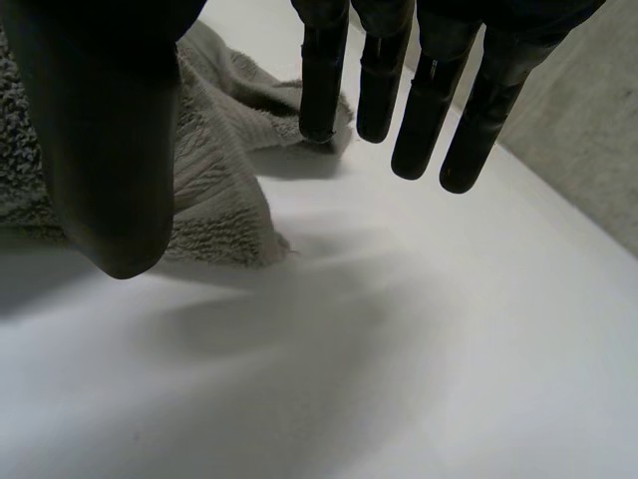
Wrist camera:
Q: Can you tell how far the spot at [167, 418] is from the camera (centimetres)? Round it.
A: about 18 centimetres
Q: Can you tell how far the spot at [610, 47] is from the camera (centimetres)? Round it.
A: about 54 centimetres
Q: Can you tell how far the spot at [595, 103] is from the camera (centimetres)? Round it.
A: about 56 centimetres
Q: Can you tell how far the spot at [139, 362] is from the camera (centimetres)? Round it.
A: about 20 centimetres
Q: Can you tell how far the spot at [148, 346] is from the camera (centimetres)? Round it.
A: about 20 centimetres
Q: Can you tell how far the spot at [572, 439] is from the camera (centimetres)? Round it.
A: about 27 centimetres
